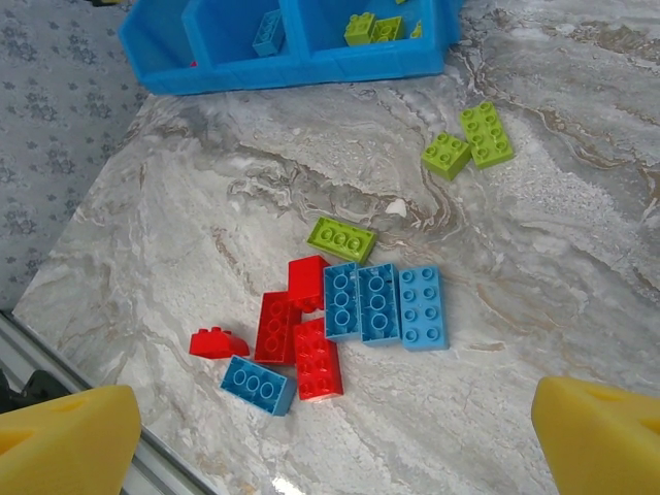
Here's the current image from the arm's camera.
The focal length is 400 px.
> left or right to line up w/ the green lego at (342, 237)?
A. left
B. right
B.
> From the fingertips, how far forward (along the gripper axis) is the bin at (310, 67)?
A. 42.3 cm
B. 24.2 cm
A.
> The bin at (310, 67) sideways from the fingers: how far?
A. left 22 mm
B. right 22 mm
A.
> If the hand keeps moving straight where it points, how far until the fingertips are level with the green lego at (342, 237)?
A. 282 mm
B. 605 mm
A.
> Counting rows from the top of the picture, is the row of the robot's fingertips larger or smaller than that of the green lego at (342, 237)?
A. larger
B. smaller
A.
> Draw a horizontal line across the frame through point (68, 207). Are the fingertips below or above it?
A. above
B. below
B.
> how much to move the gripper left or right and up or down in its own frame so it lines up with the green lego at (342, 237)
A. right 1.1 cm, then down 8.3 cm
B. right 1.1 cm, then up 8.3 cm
A.
